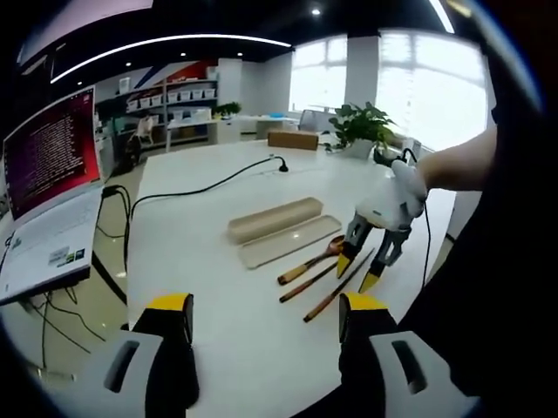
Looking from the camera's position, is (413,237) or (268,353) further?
(413,237)

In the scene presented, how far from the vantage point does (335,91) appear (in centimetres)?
264.5

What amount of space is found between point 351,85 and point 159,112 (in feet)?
13.475

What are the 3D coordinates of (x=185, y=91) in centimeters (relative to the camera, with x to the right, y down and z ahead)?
(-215.7, -287.2, 336.4)

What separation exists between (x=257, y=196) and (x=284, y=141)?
23.58 inches

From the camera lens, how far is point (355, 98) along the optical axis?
7.680ft

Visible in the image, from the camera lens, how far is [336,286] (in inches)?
10.40

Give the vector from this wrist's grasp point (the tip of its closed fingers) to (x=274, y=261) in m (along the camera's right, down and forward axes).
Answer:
(0.000, 0.033, 0.182)

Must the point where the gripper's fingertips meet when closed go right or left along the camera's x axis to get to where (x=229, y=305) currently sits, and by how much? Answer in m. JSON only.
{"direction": "left", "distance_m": 0.062}

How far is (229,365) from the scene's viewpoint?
0.521 feet

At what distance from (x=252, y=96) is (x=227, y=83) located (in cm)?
78.3

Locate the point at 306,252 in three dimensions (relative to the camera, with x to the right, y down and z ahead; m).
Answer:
(0.055, 0.073, 0.325)

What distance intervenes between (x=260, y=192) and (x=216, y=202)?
12.5 cm

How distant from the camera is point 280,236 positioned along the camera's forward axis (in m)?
0.360

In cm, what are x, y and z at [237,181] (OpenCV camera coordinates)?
(-11.9, -9.6, 56.9)

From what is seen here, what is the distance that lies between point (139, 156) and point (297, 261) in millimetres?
4074

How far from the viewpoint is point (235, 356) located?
17.0 centimetres

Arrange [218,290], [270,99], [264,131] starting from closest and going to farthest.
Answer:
[218,290], [264,131], [270,99]

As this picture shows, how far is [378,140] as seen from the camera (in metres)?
0.898

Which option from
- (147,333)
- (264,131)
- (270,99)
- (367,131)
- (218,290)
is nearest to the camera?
(147,333)

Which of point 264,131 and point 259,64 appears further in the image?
point 259,64

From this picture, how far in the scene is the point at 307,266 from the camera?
299 millimetres

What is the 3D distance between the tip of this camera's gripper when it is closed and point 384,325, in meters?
0.080

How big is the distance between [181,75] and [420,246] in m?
5.061

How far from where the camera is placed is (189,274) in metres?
0.270

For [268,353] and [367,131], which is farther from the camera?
[367,131]

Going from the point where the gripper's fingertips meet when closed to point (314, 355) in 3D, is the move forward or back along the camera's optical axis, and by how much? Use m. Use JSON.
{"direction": "forward", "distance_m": 0.049}
